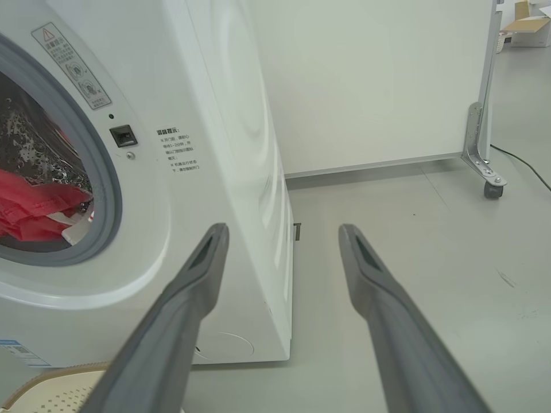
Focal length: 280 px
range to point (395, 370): 5.9 cm
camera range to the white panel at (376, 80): 79.5 cm
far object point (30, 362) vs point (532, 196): Point (532, 196)
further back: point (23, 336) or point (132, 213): Point (23, 336)
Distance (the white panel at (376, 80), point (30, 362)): 105.5 cm
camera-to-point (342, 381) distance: 45.3 cm
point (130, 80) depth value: 23.6 cm
